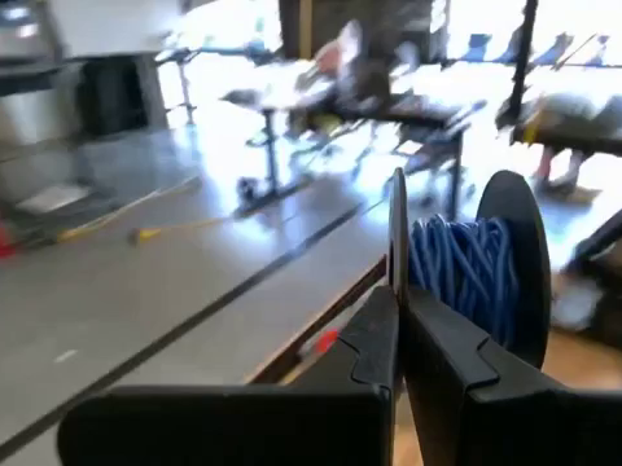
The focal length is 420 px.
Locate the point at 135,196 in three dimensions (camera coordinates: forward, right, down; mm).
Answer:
(3551, -1414, -299)

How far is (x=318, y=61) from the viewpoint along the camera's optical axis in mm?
3440

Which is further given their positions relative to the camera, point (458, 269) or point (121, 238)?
point (121, 238)

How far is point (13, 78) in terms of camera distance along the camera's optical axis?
2811 mm

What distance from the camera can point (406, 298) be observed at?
0.302 ft

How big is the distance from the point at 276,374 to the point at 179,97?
4449 mm

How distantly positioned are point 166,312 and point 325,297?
2.611 feet

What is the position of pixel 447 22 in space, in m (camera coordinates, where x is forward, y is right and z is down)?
(3.017, 1.012, -1.558)

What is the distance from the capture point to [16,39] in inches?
111.91

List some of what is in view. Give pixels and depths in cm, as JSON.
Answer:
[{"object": "dark spool", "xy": [512, 280], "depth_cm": 11.4}]

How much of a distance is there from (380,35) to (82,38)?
93.37 inches

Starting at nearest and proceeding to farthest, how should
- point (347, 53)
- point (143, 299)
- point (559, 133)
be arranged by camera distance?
point (559, 133) → point (143, 299) → point (347, 53)

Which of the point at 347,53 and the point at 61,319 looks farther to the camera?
the point at 347,53

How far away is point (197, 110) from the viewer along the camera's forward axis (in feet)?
15.00

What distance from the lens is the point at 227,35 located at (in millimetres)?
3973

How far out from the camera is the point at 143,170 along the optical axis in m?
4.05

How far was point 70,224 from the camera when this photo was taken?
304.2 cm

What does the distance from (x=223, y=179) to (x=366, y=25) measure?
1765 millimetres
